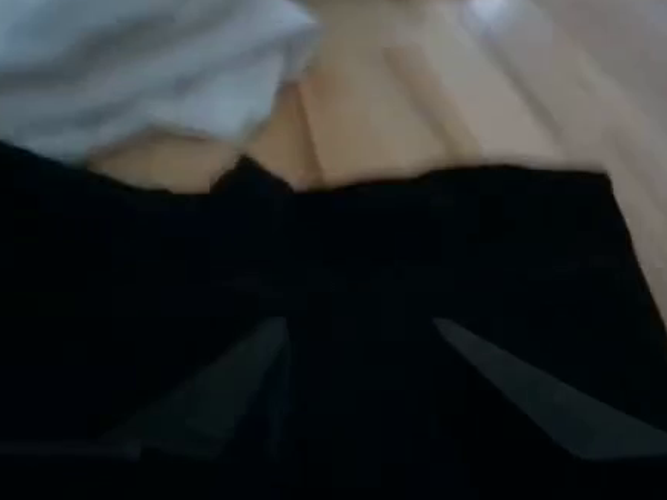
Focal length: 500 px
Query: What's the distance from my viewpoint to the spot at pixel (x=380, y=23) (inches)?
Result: About 15.3 in
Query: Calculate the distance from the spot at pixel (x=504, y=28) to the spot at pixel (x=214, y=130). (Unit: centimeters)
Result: About 23.7 cm
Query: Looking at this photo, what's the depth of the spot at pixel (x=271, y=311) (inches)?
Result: About 8.4 in
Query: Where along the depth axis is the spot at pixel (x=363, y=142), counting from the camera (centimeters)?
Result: About 29.1 cm
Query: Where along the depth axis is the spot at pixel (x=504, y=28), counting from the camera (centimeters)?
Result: About 37.9 cm
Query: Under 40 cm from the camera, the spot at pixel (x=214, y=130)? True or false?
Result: True
